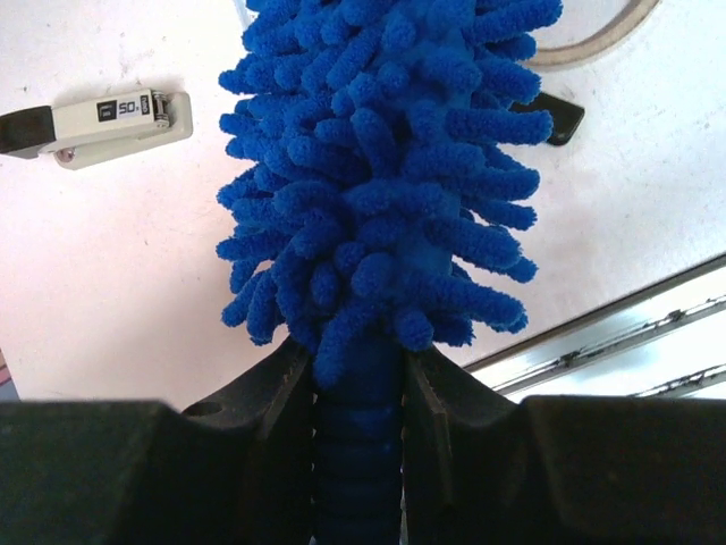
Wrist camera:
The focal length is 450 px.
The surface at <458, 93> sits 108 mm from the camera.
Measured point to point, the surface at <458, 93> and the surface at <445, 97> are 3 mm apart.
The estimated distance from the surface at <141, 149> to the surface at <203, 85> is 73 mm.
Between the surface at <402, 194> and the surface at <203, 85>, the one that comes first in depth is the surface at <402, 194>.
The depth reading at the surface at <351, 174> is 111 mm.
